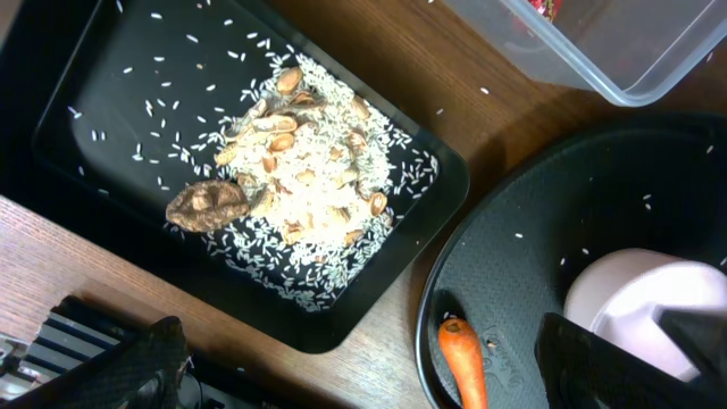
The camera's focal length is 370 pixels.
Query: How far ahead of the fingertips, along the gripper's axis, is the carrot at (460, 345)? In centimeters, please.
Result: 15.8
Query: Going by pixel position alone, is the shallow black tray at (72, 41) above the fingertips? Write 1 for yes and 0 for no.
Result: 1
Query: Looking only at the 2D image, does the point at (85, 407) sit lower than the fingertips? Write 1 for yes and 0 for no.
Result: 1
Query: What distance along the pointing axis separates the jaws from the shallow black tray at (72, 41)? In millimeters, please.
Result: 179
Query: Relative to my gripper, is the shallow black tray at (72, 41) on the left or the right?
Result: left
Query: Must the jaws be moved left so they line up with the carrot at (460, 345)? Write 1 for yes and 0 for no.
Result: 0
